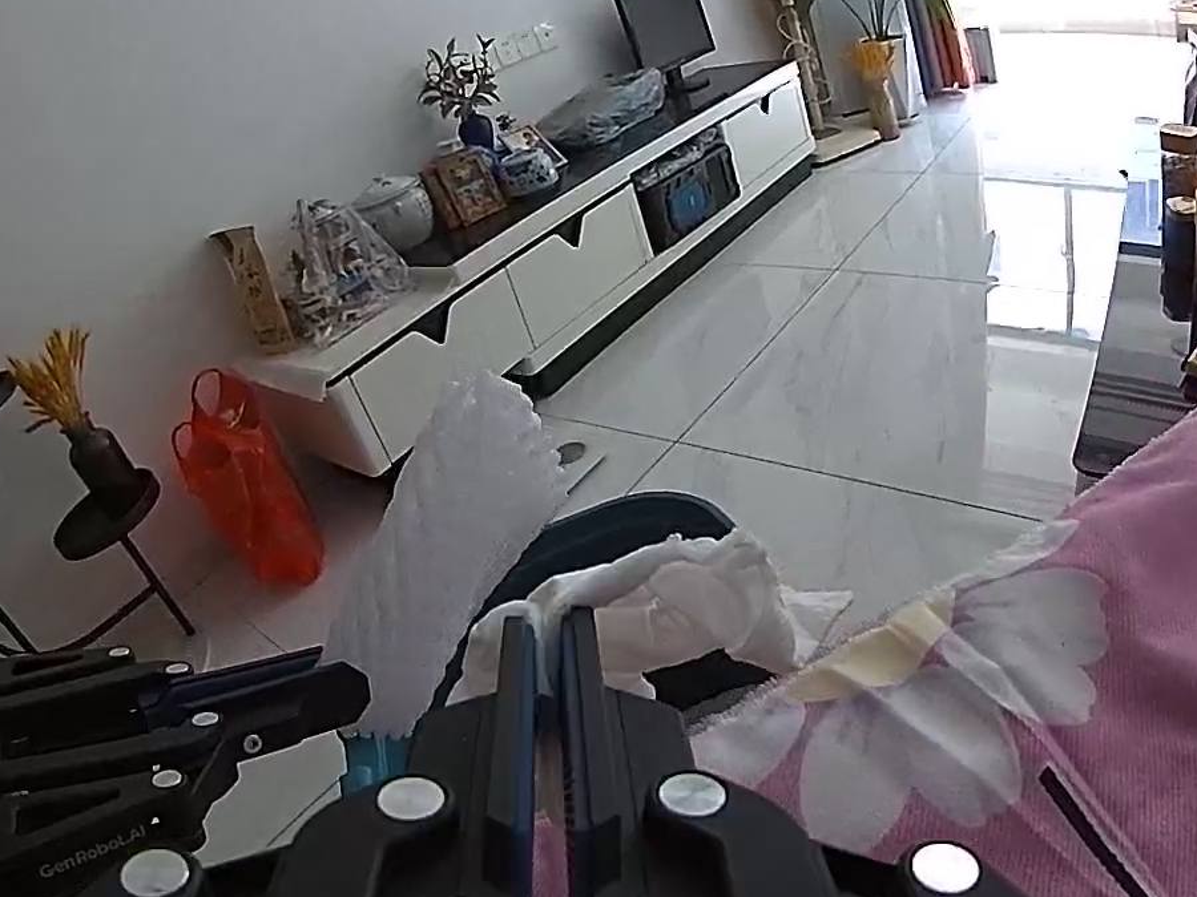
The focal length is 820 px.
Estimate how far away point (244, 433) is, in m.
1.520
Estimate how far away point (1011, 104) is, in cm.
278.0
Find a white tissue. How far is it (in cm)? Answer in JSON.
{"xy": [476, 495], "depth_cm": 23.8}
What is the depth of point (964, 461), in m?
1.304
